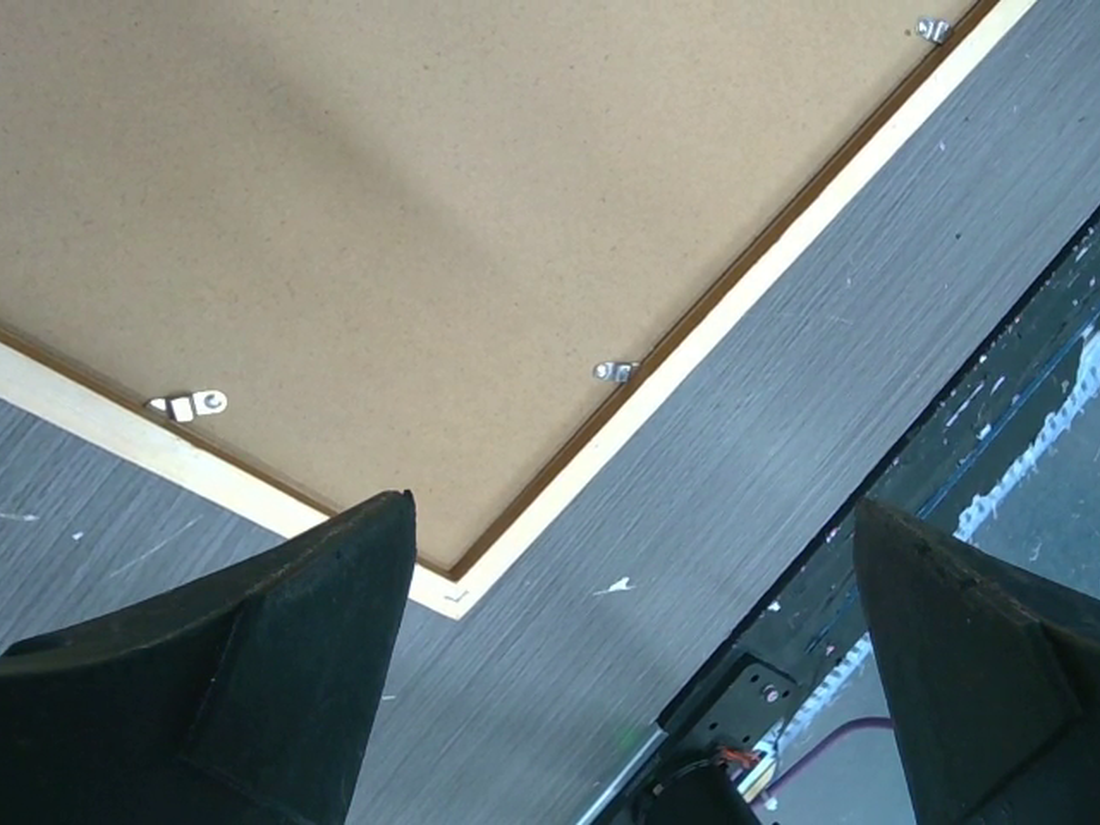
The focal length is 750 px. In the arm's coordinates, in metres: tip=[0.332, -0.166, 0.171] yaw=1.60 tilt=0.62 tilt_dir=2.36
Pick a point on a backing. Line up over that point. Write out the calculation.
Backing: pixel (346, 207)
Spot straight below the gripper: (448, 306)
Gap right in the image ~ -0.029 m
Gap up in the image ~ 0.038 m
Image right, in the arm's axes = (cos(yaw), sin(yaw)) = (cos(1.60), sin(1.60)) = (-0.029, 1.000)
Image up, in the arm's axes = (-sin(yaw), cos(yaw)) = (-1.000, -0.029)
Move = gap right * image right + gap up * image up = -0.029 * (-0.029, 1.000) + 0.038 * (-1.000, -0.029) = (-0.037, -0.030) m
New position = tip + move = (0.332, -0.166) + (-0.037, -0.030) = (0.295, -0.196) m
Distance to move = sqrt((-0.037)**2 + (-0.030)**2) = 0.048 m
Already lined up (within 0.02 m)? 0.048 >= 0.02, so no
